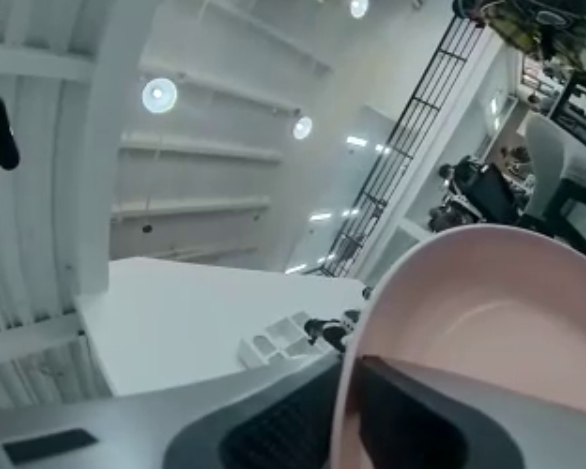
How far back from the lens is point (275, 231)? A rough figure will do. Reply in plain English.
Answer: Its depth is about 7.3 meters.
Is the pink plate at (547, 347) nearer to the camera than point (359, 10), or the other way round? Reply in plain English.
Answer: The pink plate at (547, 347) is closer to the camera.
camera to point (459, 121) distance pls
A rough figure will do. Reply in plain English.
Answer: Roughly 4.6 meters.
